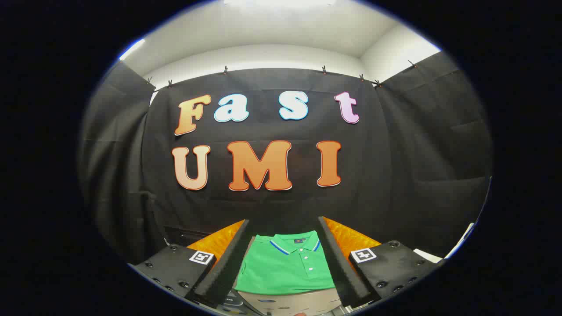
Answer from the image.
The distance between the lens and point (x=320, y=71) is 92 centimeters.
Of point (x=168, y=142) and point (x=373, y=232), the lower depth value goes to point (x=168, y=142).
Measured from the camera, point (x=193, y=159) is 76 centimeters away.
Depth-wise, of point (x=362, y=156) and point (x=196, y=173), the nearer is point (x=196, y=173).
